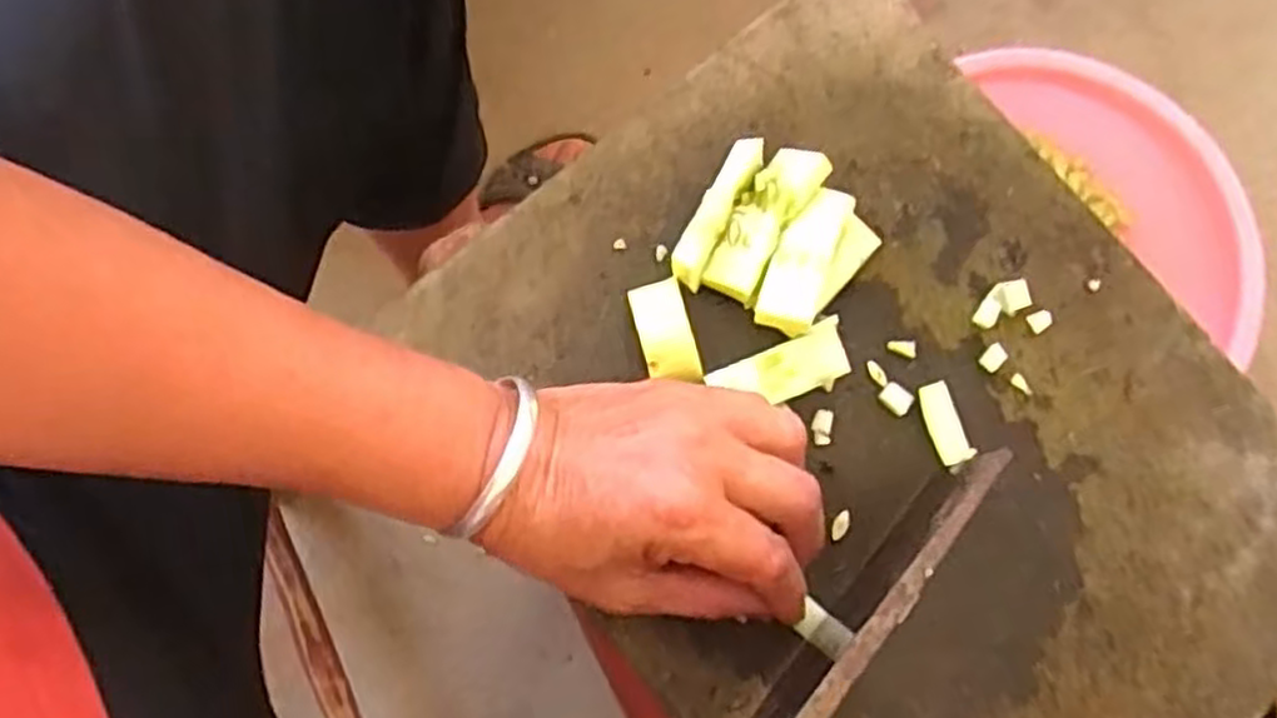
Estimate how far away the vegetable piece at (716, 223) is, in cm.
37.1
